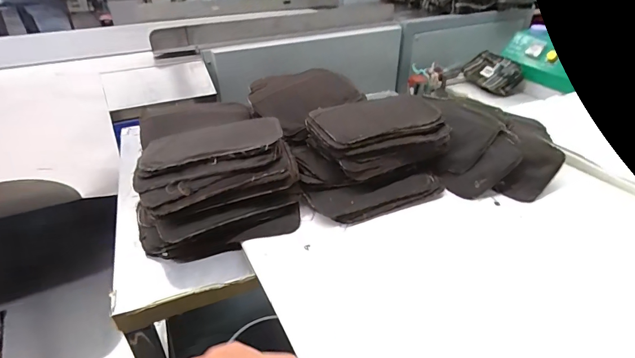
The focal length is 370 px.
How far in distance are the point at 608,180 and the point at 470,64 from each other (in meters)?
0.89

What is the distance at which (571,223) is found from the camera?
22.33 inches

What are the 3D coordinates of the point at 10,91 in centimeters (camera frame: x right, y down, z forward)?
(-71.1, -20.2, 86.7)

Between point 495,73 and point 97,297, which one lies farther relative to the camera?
point 495,73

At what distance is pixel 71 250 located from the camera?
1.25 meters

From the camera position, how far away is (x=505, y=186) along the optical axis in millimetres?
595

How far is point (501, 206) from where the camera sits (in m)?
0.57

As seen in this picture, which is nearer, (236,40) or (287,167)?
(287,167)

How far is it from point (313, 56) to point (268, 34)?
0.17 m

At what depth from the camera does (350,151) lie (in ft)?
1.79

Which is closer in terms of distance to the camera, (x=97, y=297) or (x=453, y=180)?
(x=453, y=180)

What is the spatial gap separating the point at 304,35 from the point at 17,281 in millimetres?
1200

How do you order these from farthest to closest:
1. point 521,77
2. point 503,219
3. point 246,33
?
point 521,77 → point 246,33 → point 503,219

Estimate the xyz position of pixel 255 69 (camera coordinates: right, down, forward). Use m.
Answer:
(-0.191, -0.336, 1.148)

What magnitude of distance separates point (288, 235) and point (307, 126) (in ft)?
0.69

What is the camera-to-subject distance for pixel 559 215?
57.4 cm

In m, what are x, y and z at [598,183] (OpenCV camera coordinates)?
(0.472, 0.008, 0.630)

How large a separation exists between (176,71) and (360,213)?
0.76m

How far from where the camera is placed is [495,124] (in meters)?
0.63

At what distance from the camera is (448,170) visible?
0.62 meters

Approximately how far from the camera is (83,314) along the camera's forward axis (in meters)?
0.78

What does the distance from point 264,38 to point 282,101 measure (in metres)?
0.53

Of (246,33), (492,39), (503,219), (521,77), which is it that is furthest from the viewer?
(492,39)
